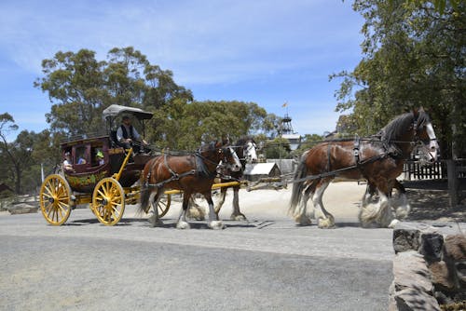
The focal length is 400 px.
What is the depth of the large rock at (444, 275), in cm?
383.2
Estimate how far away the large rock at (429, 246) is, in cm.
384.8
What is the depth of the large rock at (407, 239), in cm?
402.0
